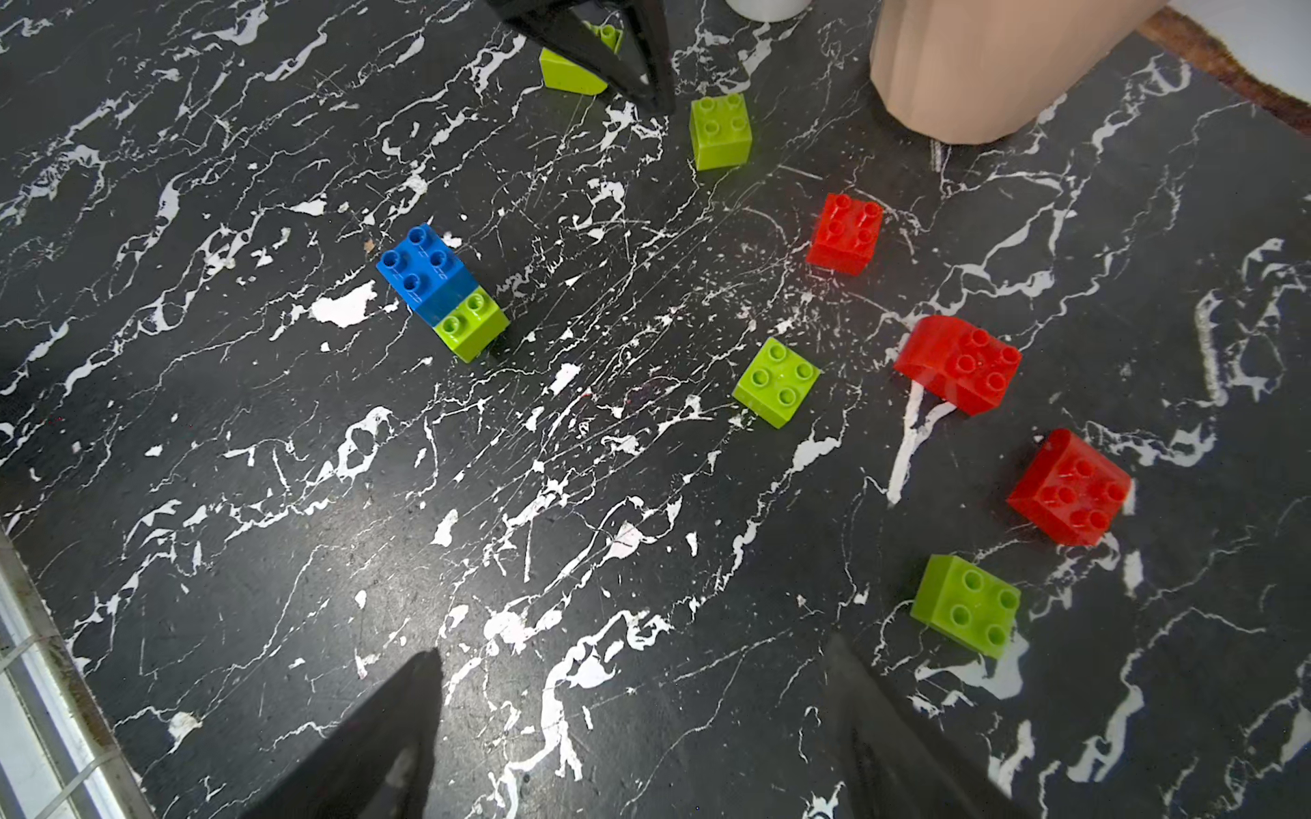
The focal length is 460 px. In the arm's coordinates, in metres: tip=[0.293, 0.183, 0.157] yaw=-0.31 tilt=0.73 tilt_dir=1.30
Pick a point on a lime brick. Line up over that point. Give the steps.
Lime brick: pixel (966, 602)
Where the gripper would land: (649, 603)
Error right in the image ≈ 0.145 m
Error up in the image ≈ 0.004 m
Image right, in the arm's axes = (cos(yaw), sin(yaw)) = (cos(-0.31), sin(-0.31)) = (0.952, -0.305)
Image up, in the arm's axes = (-sin(yaw), cos(yaw)) = (0.305, 0.952)
Move = error right × image right + error up × image up = 0.145 × (0.952, -0.305) + 0.004 × (0.305, 0.952) = (0.139, -0.040) m
Goal = tip + move = (0.293, 0.183) + (0.139, -0.040) = (0.432, 0.143) m
Distance to move = √(0.139² + (-0.040)²) = 0.145 m
Lined up already (within 0.02 m)? 0.145 ≥ 0.02, so no
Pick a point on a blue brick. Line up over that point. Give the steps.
Blue brick: pixel (426, 274)
Where the gripper would land: (649, 603)
Error right in the image ≈ -0.105 m
Error up in the image ≈ 0.142 m
Image right, in the arm's axes = (cos(yaw), sin(yaw)) = (cos(-0.31), sin(-0.31)) = (0.952, -0.305)
Image up, in the arm's axes = (-sin(yaw), cos(yaw)) = (0.305, 0.952)
Move = error right × image right + error up × image up = -0.105 × (0.952, -0.305) + 0.142 × (0.305, 0.952) = (-0.057, 0.167) m
Goal = tip + move = (0.293, 0.183) + (-0.057, 0.167) = (0.236, 0.350) m
Distance to move = √((-0.057)² + 0.167²) = 0.176 m
Lined up already (within 0.02 m)? 0.176 ≥ 0.02, so no
